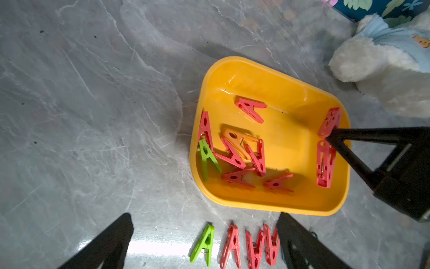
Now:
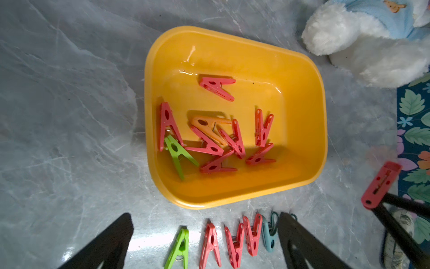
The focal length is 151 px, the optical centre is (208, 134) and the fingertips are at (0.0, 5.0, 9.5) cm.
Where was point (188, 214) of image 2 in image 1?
[214, 212]
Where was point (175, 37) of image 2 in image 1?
[227, 63]
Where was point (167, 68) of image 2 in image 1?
[214, 86]
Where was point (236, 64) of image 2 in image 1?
[270, 92]
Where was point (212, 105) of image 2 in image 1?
[243, 123]
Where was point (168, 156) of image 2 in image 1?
[199, 156]
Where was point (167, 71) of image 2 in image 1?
[213, 88]
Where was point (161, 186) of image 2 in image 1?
[197, 179]
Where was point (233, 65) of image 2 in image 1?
[267, 93]
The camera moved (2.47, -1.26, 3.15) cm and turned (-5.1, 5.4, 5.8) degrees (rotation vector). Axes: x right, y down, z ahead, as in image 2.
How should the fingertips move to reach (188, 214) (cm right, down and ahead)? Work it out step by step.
Same point in image 1: (214, 212)
Lens distortion: small
Corrected for the turn = (214, 212) rotated by (5.1, -5.4, -5.8) degrees = (207, 195)
Disparity in x = 207 - 188 = 19 px
Pixels from centre = 207 - 208 = -1 px
Depth = (focal length * move right - pixels from centre * move ahead) / disparity = (151 * 2.47 - (-1) * 3.15) / 19 = (372.97 - (-3.15)) / 19 = 376.12 / 19 = 19.8 cm
Right of the camera: about -2.6 cm
Down from the camera: about 9.8 cm
From the fingertips = (right, down, depth) - fingertips = (-2.6, 9.8, 19.8) - (0.0, 5.0, 9.5) = (-2.6, 4.8, 10.3) cm
Would closing now pinch that exact spot? no
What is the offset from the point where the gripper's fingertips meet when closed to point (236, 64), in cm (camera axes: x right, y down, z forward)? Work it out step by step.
Same point in image 1: (270, 92)
Lens distortion: small, but non-square pixels can throw off triangulation
Depth by eye: about 20.4 cm
Right of the camera: about 3.8 cm
Down from the camera: about -9.0 cm
From the fingertips = (right, down, depth) - fingertips = (3.8, -9.0, 20.4) - (0.0, 5.0, 9.5) = (3.8, -14.0, 10.9) cm
Would closing now pinch that exact spot? no
